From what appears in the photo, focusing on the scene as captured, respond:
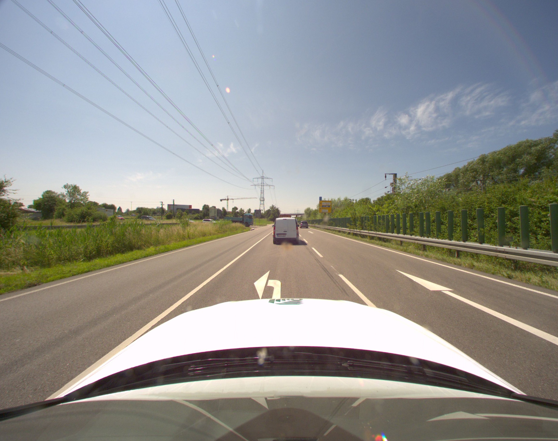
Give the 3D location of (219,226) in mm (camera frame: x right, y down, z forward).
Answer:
(-9012, 986, 29860)

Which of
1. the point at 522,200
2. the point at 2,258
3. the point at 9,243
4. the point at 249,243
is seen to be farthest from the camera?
the point at 249,243

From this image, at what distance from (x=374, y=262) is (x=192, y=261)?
6.87 m

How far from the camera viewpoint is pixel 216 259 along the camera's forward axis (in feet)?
28.4

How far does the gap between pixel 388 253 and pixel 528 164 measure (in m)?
53.4

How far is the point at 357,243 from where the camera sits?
13.8 m

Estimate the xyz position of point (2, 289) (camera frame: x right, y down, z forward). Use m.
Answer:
(-6.50, 1.60, 4.85)

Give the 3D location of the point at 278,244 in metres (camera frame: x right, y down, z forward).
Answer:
(-0.30, 1.66, 13.90)

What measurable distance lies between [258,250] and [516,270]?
9514 millimetres

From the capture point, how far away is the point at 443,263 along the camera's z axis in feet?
23.6

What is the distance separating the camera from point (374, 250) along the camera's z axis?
34.3 feet

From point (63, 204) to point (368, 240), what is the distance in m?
86.2

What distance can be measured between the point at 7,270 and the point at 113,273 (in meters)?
3.29

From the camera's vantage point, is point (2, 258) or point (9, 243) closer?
point (2, 258)

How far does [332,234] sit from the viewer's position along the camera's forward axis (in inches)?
927

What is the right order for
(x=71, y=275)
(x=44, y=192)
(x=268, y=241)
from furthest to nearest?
(x=44, y=192) → (x=268, y=241) → (x=71, y=275)

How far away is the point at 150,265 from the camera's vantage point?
754 centimetres

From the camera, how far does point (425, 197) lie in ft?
51.2

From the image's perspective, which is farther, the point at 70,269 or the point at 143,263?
the point at 143,263

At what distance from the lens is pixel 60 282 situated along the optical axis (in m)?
5.56

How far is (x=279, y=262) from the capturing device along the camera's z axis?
7.75 metres

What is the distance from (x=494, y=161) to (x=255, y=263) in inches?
2449

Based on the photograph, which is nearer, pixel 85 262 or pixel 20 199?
pixel 85 262
